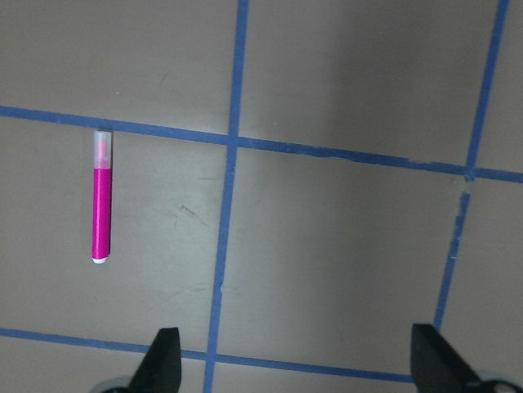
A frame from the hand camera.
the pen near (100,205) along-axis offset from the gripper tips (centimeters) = 22.5
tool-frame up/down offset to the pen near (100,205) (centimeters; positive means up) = +2.5
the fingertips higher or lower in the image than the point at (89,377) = higher
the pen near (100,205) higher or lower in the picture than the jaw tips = higher
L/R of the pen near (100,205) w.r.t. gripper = left
